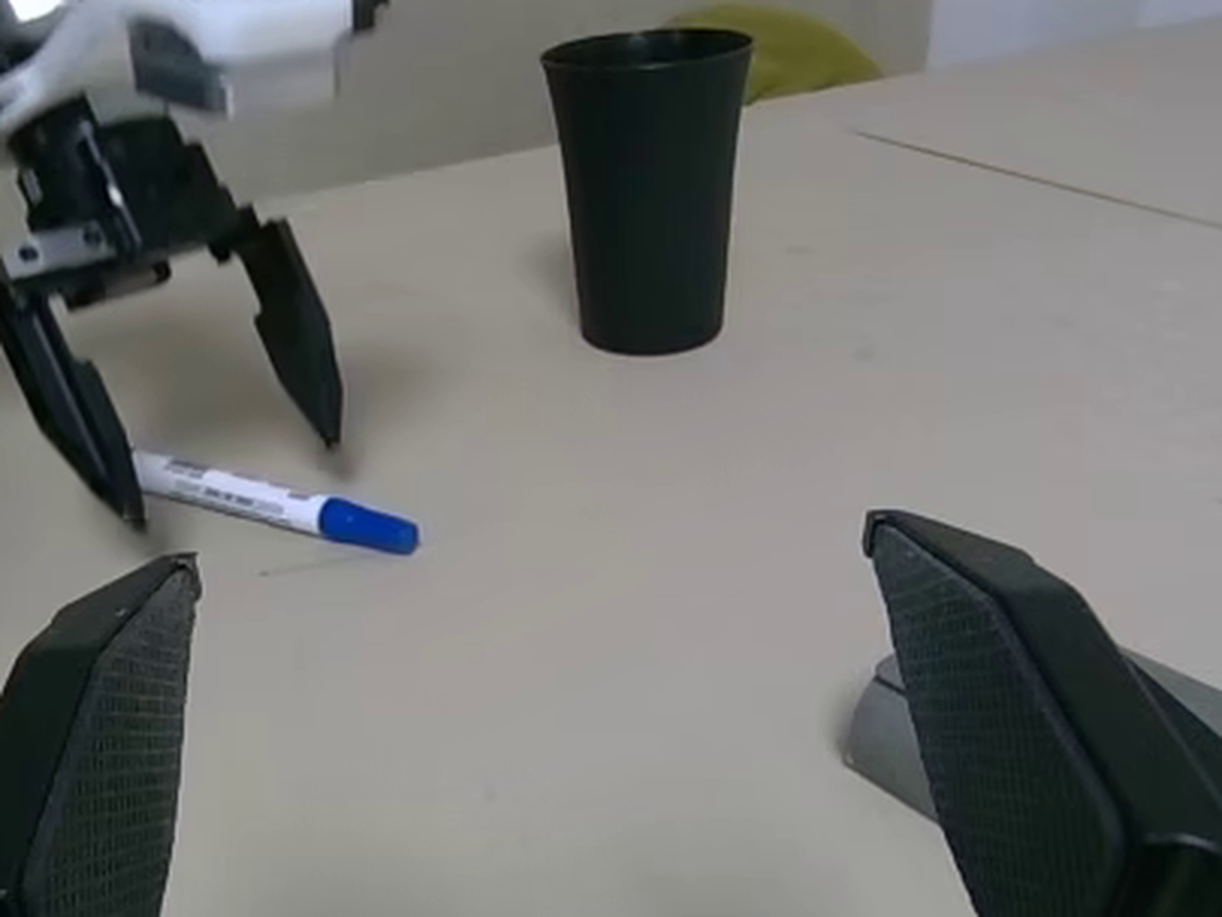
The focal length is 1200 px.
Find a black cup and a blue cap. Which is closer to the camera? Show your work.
Black cup: at (647, 98), depth: about 45.9 cm
Blue cap: at (345, 520), depth: about 40.0 cm
Depths: 40.0 < 45.9
Closer: blue cap
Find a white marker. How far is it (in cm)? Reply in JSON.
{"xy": [224, 490], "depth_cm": 43.0}
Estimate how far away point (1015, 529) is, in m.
0.38
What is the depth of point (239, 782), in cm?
30.9
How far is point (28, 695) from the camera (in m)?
0.10
